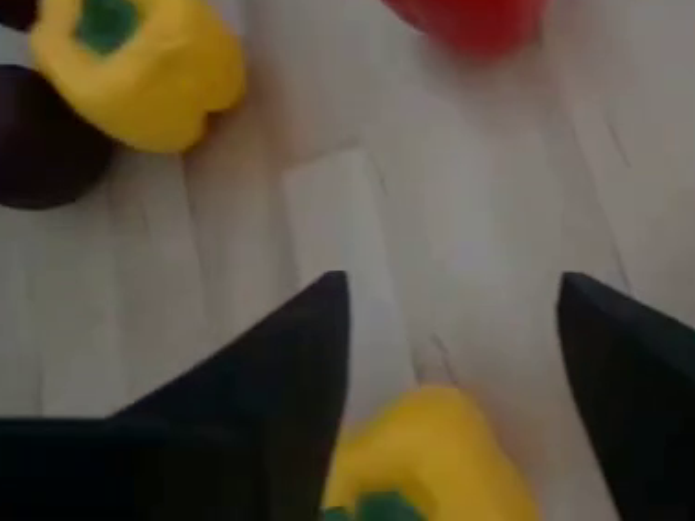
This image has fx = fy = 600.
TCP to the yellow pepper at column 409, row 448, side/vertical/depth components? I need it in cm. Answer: Move 0.9 cm to the left, 7.9 cm down and 4.6 cm forward.
